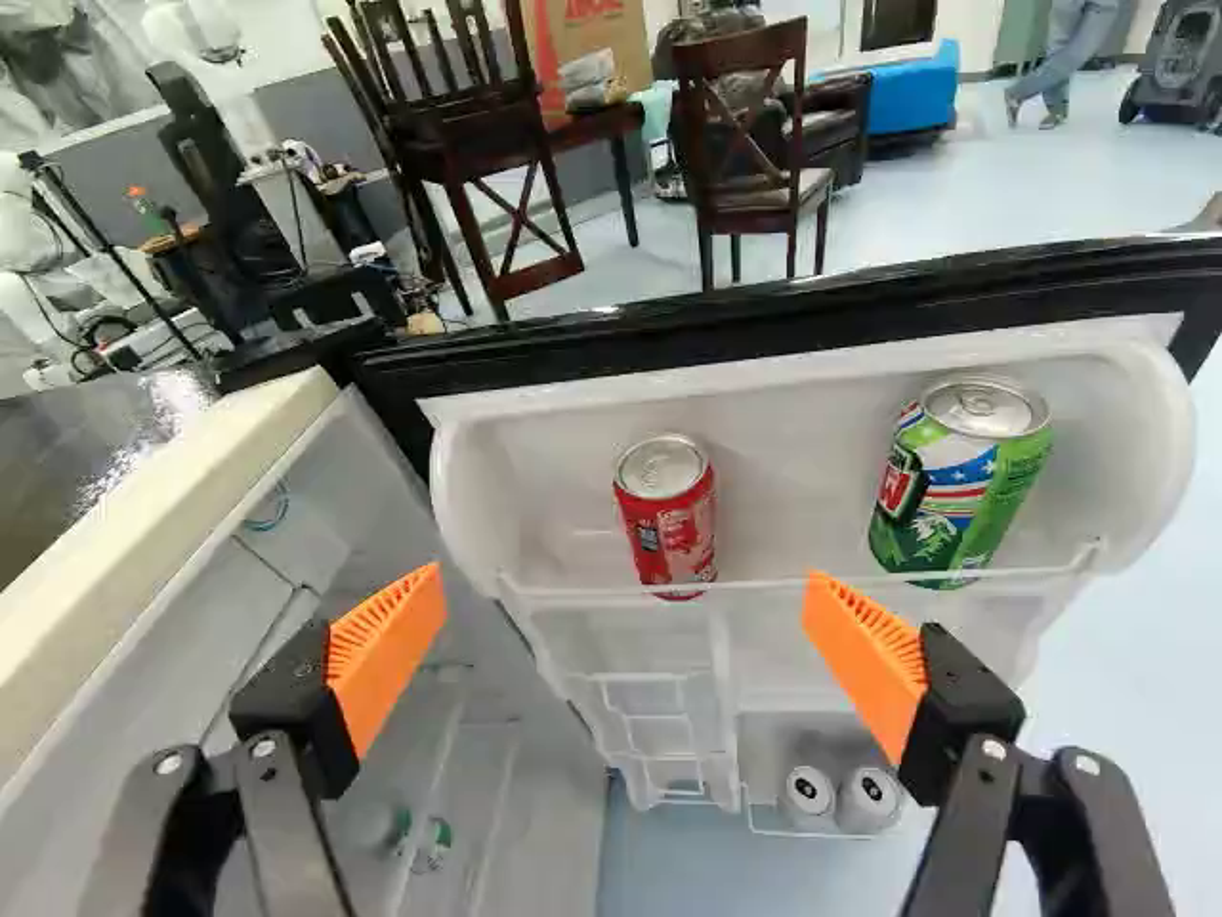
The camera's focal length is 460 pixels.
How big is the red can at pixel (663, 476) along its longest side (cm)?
It's about 9.1 centimetres long.
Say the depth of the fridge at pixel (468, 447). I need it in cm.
Approximately 27.8 centimetres.
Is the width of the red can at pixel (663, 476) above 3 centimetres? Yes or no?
yes
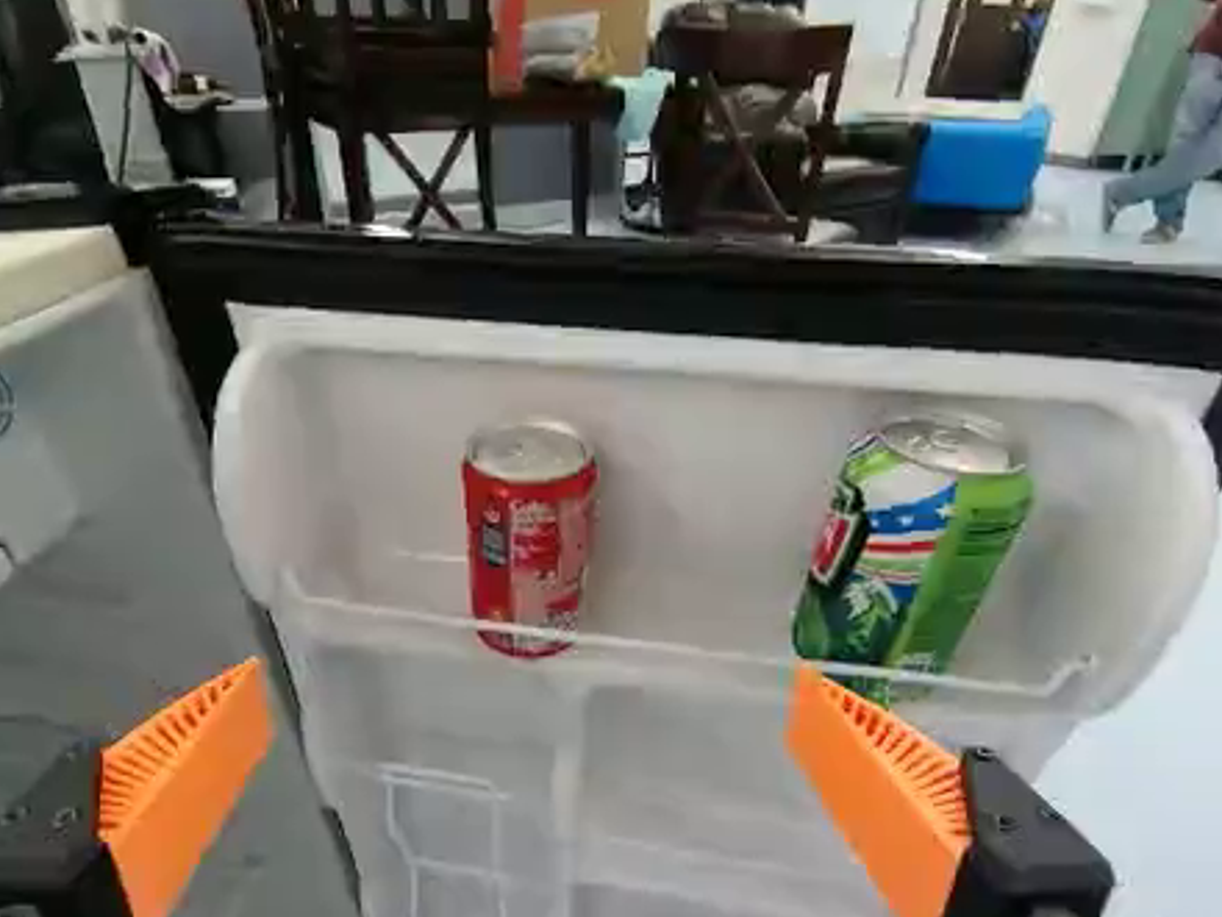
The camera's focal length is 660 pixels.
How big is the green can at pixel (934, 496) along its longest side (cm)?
It's about 10.4 centimetres long.
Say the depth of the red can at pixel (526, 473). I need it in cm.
Approximately 26.3 centimetres.
